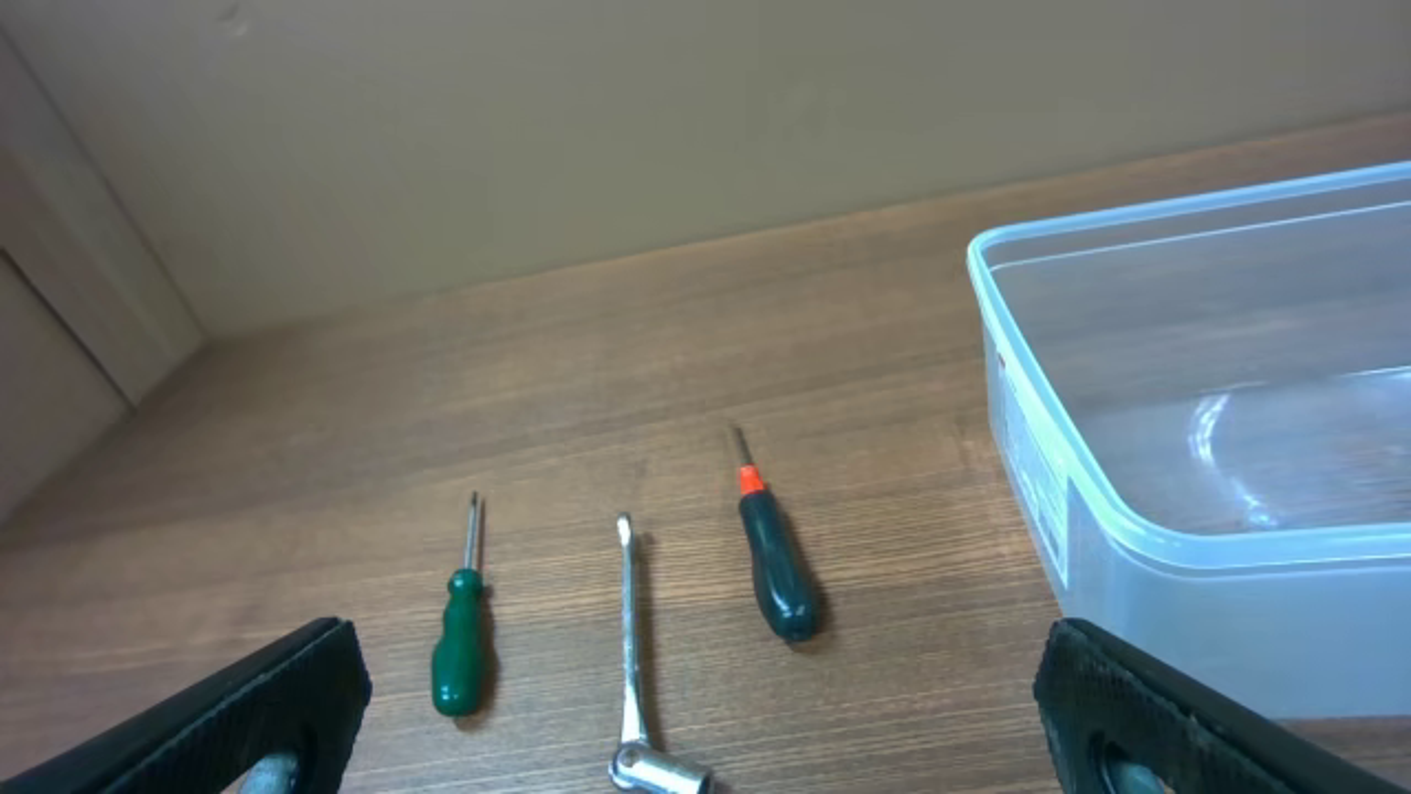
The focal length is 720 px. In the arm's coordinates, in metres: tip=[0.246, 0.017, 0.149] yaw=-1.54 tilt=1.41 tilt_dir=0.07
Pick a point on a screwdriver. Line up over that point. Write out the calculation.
Screwdriver: at (785, 596)
Going straight down, the gripper lands: below the image
Error right in the image ≈ 0.002 m
Error up in the image ≈ 0.122 m
Image right, in the arm's axes = (cos(yaw), sin(yaw)) = (cos(-1.54), sin(-1.54)) = (0.031, -1.000)
Image up, in the arm's axes = (-sin(yaw), cos(yaw)) = (1.000, 0.031)
Move = error right × image right + error up × image up = 0.002 × (0.031, -1.000) + 0.122 × (1.000, 0.031) = (0.122, 0.002) m
New position = tip + move = (0.246, 0.017) + (0.122, 0.002) = (0.368, 0.019) m
Distance to move = √(0.122² + 0.002²) = 0.122 m
Lined up before the move (within 0.02 m)? 0.122 ≥ 0.02, so no
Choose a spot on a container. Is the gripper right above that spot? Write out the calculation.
Container: at (1198, 318)
Going straight down, the gripper lands: below the image
Error right in the image ≈ 0.198 m
Error up in the image ≈ 0.219 m
Image right, in the arm's axes = (cos(yaw), sin(yaw)) = (cos(-1.54), sin(-1.54)) = (0.031, -1.000)
Image up, in the arm's axes = (-sin(yaw), cos(yaw)) = (1.000, 0.031)
Move = error right × image right + error up × image up = 0.198 × (0.031, -1.000) + 0.219 × (1.000, 0.031) = (0.225, -0.191) m
New position = tip + move = (0.246, 0.017) + (0.225, -0.191) = (0.471, -0.174) m
Distance to move = √(0.225² + (-0.191)²) = 0.295 m
Lined up (within 0.02 m)? 0.295 ≥ 0.02, so no
